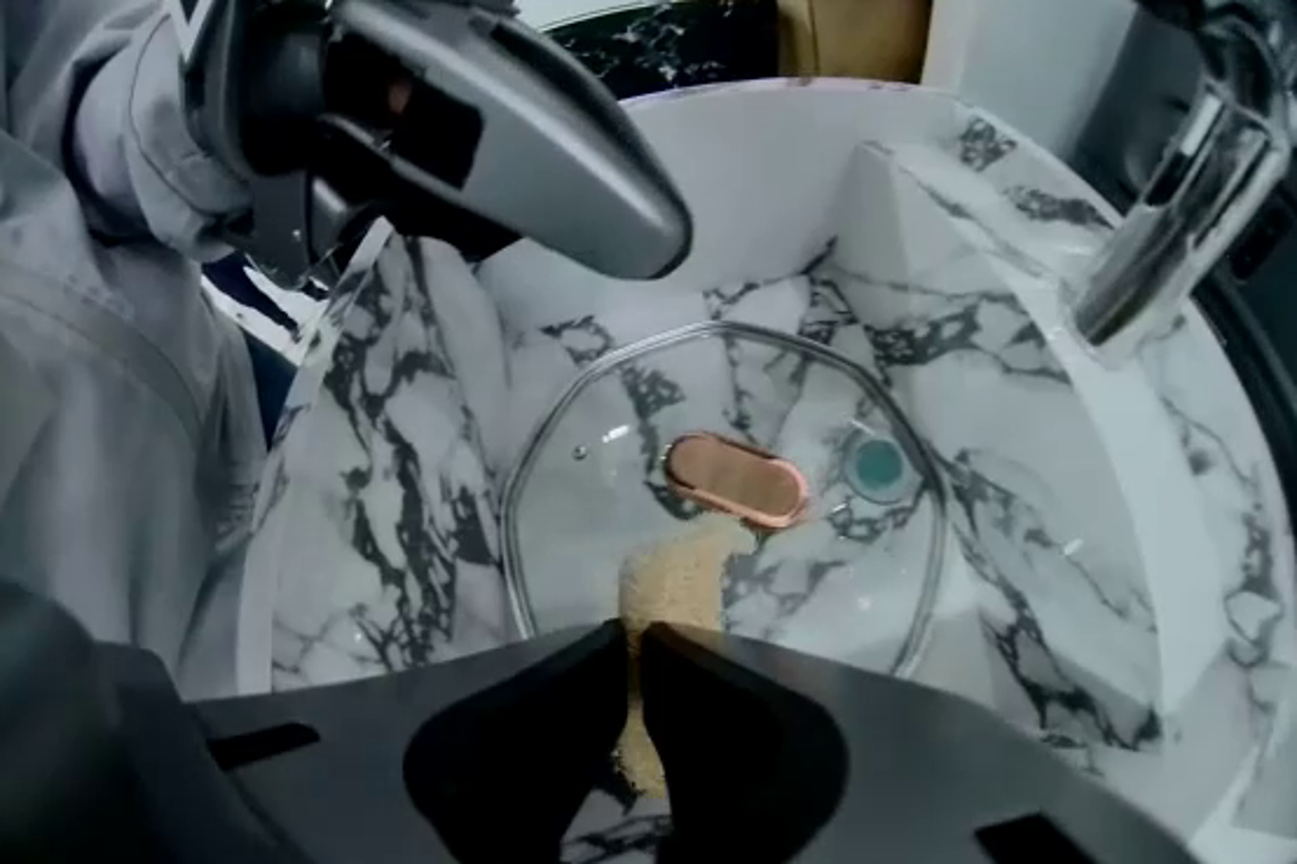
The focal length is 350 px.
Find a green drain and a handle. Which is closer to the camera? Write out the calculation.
Green drain: pixel (881, 467), depth: about 22.3 cm
Handle: pixel (738, 476), depth: about 16.5 cm
Compare the depths: 16.5 < 22.3
Answer: handle
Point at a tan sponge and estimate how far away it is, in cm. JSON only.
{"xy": [663, 591], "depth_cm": 11.8}
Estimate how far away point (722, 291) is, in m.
0.314
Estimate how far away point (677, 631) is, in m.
0.100
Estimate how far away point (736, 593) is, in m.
0.208
